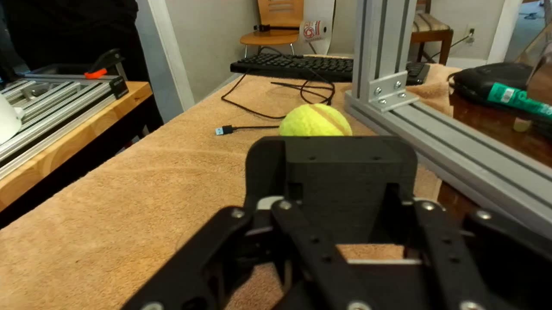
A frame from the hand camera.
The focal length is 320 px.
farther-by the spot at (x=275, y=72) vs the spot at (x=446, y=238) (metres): 0.647
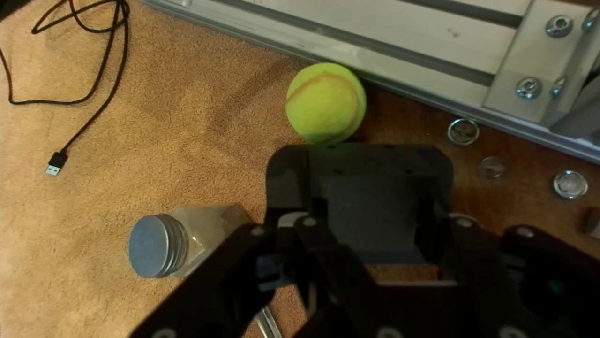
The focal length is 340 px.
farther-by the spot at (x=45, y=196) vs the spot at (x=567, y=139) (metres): 0.227
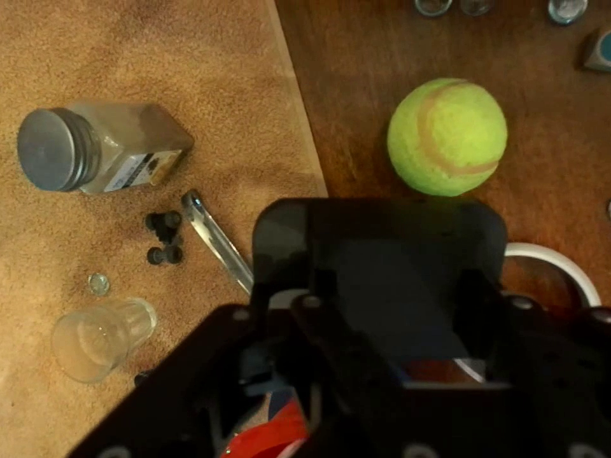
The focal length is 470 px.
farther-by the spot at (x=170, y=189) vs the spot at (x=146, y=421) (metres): 0.261
